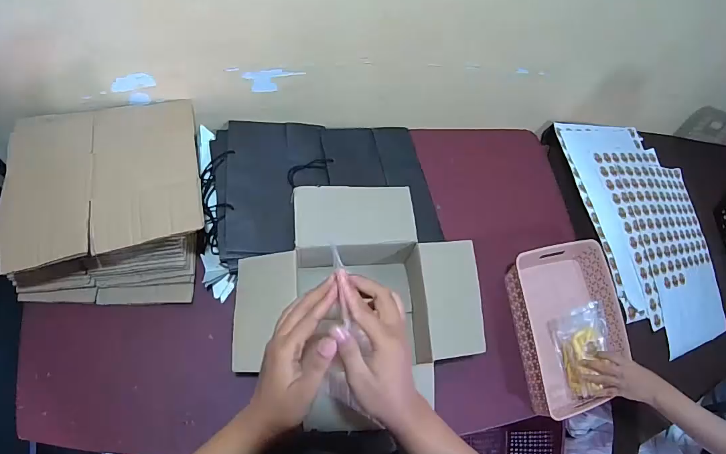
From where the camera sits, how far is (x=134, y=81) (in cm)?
64.9

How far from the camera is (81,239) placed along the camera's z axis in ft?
1.802

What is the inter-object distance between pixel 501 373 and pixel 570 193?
46.4 centimetres

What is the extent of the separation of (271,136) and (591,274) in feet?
2.468

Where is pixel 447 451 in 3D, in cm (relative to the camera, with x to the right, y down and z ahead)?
(8.8, 21.5, 34.9)

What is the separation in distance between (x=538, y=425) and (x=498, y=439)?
0.510 ft

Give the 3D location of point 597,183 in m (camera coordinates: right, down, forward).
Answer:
(0.587, -0.099, 0.895)

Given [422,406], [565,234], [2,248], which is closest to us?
[422,406]

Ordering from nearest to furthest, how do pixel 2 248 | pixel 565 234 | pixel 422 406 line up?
pixel 422 406 → pixel 2 248 → pixel 565 234

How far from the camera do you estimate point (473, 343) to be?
631 mm

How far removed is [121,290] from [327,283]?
1.558ft

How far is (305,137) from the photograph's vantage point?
0.852m

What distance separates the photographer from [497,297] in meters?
0.767

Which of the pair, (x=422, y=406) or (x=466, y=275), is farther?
(x=466, y=275)

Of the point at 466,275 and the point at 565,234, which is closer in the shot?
the point at 466,275

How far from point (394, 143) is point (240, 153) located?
0.331 meters

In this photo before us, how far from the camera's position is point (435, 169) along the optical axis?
892 mm

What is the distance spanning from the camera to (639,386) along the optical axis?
56.3cm

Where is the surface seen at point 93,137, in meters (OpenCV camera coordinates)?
(-0.496, -0.168, 0.631)

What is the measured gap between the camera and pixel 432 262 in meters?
0.661

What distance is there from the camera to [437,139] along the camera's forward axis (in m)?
0.936

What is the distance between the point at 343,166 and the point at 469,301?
1.202 ft

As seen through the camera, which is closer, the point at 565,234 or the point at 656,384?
the point at 656,384
